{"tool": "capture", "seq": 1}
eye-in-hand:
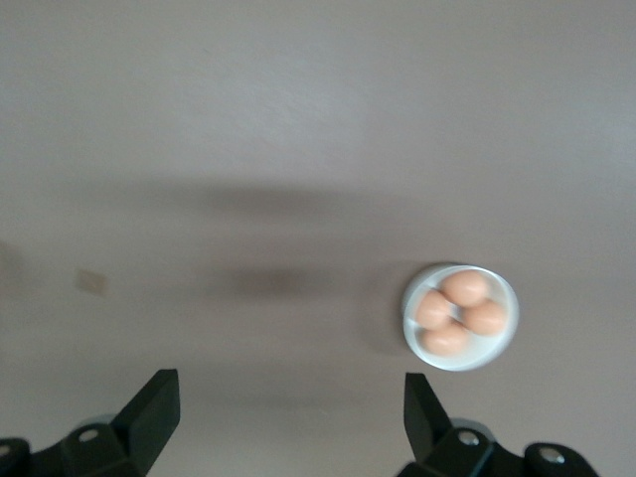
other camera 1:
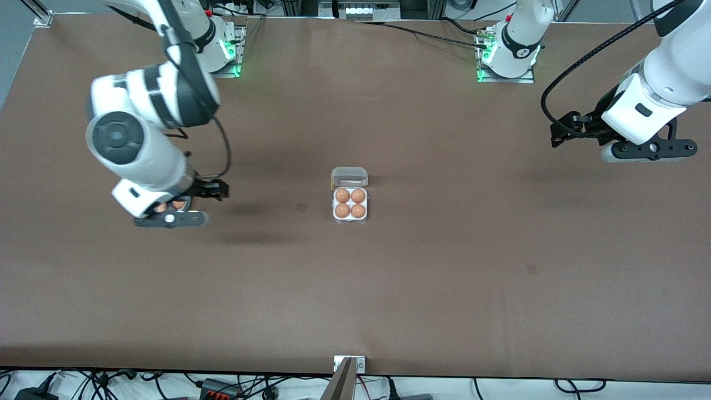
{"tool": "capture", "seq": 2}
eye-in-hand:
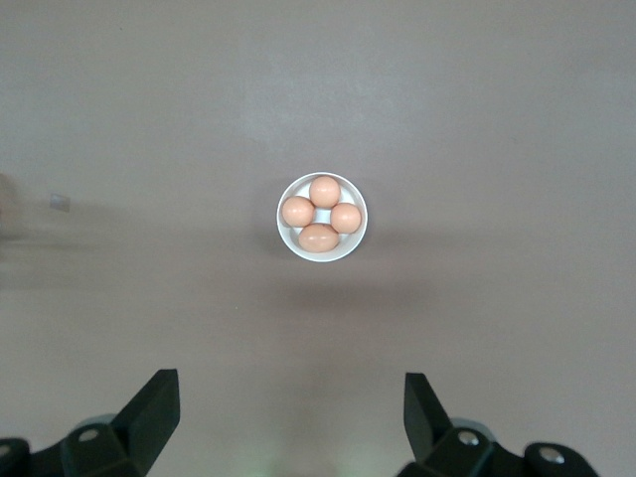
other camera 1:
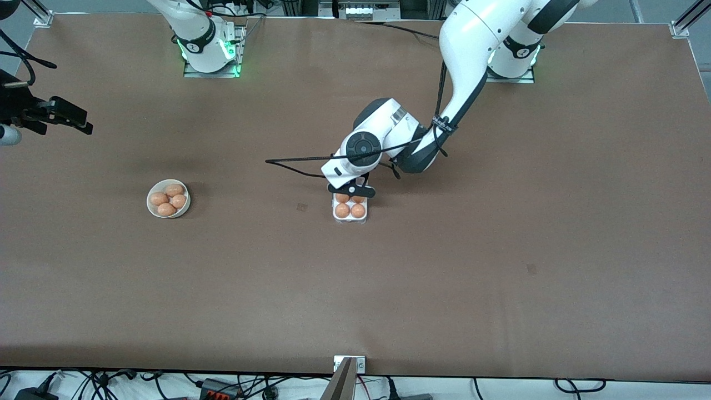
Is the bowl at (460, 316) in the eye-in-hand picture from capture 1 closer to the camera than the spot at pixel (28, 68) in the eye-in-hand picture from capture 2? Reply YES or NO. YES
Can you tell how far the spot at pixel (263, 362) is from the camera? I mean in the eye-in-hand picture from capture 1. 44.5 cm
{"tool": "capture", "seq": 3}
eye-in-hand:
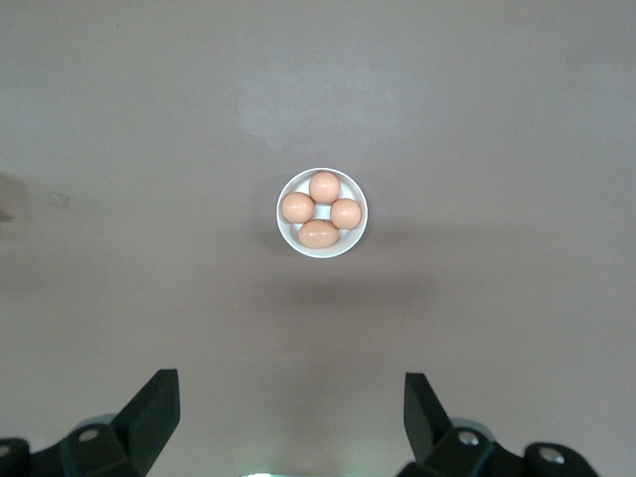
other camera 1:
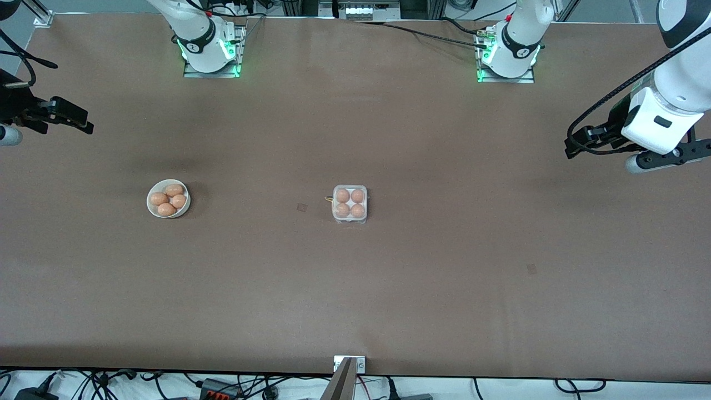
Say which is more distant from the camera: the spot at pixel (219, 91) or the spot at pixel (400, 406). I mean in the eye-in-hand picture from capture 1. The spot at pixel (400, 406)
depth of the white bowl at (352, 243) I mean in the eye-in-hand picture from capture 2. 52.0 cm
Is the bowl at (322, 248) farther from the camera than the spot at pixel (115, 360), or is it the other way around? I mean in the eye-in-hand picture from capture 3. The spot at pixel (115, 360)
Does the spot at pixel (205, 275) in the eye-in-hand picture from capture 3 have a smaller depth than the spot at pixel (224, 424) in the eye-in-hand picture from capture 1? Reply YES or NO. NO
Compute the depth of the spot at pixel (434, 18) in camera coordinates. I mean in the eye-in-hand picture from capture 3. 49.2 cm
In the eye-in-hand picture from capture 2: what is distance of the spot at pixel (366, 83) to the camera 51.5 cm
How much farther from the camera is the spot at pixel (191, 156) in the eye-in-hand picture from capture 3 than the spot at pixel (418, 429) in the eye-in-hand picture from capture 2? 41.6 cm
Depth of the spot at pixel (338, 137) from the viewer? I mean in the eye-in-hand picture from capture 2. 53.1 cm
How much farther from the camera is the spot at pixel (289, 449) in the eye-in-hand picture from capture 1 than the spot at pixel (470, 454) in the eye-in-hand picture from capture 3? 37.8 cm
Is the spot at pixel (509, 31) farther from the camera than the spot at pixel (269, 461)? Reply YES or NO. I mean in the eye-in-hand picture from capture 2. NO
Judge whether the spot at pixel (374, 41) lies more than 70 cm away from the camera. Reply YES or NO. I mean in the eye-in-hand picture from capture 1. NO
